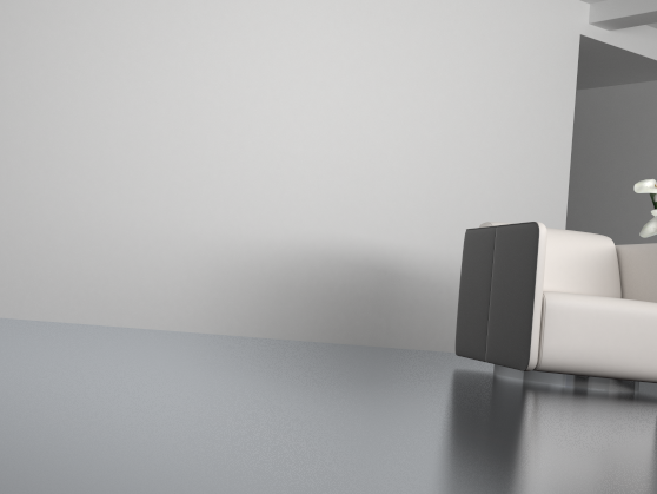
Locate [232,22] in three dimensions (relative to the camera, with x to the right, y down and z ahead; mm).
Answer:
(-521, -1216, 5548)

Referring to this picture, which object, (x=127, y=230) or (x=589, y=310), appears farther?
(x=127, y=230)

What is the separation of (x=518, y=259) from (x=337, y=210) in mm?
1762

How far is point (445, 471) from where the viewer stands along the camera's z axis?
1.75 m

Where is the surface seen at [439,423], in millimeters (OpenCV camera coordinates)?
(255, 405, 2446)

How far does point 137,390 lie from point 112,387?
6 centimetres

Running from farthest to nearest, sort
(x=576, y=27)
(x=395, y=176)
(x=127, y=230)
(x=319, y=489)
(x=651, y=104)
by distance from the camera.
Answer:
(x=651, y=104) > (x=576, y=27) > (x=395, y=176) > (x=127, y=230) > (x=319, y=489)

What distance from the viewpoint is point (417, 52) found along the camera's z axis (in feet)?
20.8

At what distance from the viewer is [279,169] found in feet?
18.9

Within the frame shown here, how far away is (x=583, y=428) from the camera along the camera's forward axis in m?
2.72

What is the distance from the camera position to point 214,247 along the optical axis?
217 inches

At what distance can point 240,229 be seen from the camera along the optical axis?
5616 millimetres

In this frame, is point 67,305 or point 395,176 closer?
point 67,305

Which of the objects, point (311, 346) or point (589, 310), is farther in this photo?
point (311, 346)

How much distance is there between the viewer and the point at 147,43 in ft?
17.2

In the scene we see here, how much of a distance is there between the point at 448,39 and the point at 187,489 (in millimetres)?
5491

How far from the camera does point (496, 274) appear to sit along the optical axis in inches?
184

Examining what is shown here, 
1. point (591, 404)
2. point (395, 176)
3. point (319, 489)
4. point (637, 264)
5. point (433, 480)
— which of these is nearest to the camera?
point (319, 489)

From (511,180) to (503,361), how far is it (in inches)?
102

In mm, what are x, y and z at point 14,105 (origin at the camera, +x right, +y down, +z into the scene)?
(-1491, -670, 4829)

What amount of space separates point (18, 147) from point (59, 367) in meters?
2.35

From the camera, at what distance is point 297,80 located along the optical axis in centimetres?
582

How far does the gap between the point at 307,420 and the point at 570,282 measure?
2943 millimetres
